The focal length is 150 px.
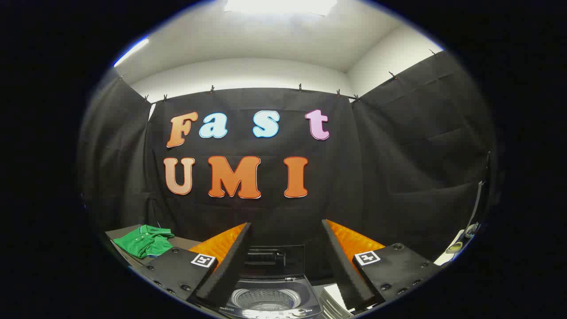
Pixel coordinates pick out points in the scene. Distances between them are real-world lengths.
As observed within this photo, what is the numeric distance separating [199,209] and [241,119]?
2.785ft

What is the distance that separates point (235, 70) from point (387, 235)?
2962 millimetres

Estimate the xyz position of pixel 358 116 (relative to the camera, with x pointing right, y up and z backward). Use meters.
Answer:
(0.683, 0.544, -1.203)

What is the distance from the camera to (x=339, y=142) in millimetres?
1104

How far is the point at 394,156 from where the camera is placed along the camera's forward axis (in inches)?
33.15

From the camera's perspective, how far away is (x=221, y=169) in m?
0.94

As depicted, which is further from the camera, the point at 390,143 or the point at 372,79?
the point at 372,79

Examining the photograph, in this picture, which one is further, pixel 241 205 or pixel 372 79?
pixel 372 79

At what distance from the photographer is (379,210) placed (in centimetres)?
86.5

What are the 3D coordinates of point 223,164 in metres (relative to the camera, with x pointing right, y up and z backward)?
(-0.448, 0.008, -0.947)

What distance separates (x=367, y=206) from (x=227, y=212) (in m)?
1.04

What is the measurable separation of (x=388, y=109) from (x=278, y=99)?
956 mm

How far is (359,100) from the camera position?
1248mm

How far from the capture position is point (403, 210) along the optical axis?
0.69 meters

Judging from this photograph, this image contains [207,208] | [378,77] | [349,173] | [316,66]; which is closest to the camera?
[207,208]

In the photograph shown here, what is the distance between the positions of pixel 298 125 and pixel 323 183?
0.54 metres

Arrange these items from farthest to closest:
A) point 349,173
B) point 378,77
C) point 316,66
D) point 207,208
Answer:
point 316,66, point 378,77, point 349,173, point 207,208

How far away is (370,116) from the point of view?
3.591 feet

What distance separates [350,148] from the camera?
1.11 meters

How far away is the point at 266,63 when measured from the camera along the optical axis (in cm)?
185.5

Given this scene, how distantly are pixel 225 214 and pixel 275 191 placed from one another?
40.1 cm

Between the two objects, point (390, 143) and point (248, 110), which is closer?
point (390, 143)

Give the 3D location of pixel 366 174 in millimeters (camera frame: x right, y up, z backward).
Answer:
(633, -80, -1040)
